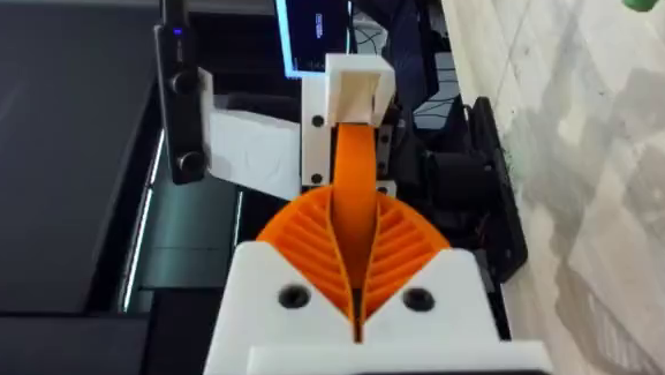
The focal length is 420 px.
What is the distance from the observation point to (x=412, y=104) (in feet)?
3.183

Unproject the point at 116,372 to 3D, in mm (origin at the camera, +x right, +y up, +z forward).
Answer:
(-964, -827, 1915)

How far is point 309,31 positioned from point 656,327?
1896 millimetres

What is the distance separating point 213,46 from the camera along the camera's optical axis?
10.660 ft

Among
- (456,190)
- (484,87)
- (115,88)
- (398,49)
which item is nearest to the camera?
(456,190)

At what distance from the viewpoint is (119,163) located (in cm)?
272.6

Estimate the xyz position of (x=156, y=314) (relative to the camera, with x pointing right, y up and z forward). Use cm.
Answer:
(-74.3, -53.6, 180.2)

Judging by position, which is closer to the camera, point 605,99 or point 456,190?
point 605,99

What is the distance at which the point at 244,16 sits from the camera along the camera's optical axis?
334.1 centimetres

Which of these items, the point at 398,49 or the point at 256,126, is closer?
the point at 256,126

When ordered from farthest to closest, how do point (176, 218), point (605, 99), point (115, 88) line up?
1. point (176, 218)
2. point (115, 88)
3. point (605, 99)

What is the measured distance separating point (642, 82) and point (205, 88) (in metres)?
0.289

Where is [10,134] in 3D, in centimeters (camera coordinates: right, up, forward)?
(-206.8, 34.2, 276.3)

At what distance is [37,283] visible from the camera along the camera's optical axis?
2317 mm

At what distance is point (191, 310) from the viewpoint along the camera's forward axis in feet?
5.896

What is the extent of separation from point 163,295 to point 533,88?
1.802 m

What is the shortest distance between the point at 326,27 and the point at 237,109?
5.542 feet

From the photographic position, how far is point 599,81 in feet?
0.903

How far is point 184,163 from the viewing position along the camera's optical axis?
1.107 feet

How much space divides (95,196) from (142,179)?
1.425ft

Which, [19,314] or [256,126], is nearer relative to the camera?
[256,126]

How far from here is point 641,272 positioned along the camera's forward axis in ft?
0.765

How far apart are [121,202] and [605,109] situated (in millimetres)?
2846
